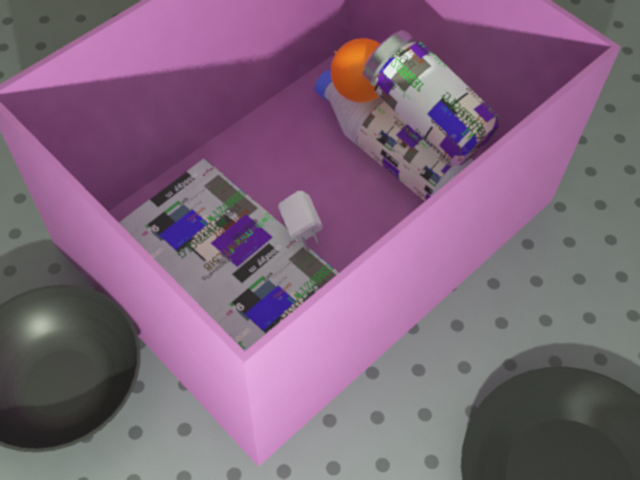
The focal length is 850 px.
sensor-to-charger at column 300, row 217 distance: 0.792 m
d(the book at column 227, row 253, the charger at column 300, row 217): 0.077 m
straight-line distance the bowl at column 63, row 366 to pixel column 371, row 83: 0.378 m
